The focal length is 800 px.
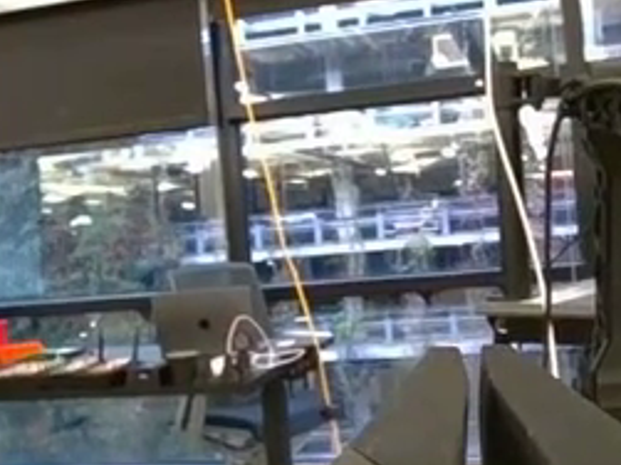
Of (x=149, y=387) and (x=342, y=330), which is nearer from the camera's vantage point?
(x=149, y=387)

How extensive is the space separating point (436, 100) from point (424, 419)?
9.384 feet

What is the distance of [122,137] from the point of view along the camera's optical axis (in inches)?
123.01

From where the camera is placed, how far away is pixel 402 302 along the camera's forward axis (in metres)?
2.98

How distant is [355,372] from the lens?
3.05 meters

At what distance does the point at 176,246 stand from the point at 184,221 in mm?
101

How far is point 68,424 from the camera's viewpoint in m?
3.38

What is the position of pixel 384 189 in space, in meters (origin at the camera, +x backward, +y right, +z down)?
(-2.973, 0.282, -0.160)

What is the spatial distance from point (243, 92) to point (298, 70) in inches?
8.63

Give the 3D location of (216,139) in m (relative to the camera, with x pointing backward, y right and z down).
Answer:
(-3.065, -0.345, -0.348)

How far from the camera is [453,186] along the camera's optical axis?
2904mm

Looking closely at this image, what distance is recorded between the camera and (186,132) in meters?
3.09

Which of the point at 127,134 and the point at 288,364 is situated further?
the point at 127,134

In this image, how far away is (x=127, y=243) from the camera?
3.20 metres

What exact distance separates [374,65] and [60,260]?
1.46 meters

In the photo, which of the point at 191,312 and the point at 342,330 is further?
the point at 342,330

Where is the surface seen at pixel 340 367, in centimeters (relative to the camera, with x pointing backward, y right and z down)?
(-306.3, 12.0, 51.5)

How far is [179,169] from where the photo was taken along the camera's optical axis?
10.226ft

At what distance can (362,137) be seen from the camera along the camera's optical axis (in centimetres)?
297.5

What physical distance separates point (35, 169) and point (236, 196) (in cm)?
83.0

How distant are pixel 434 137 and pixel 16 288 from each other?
5.819 feet
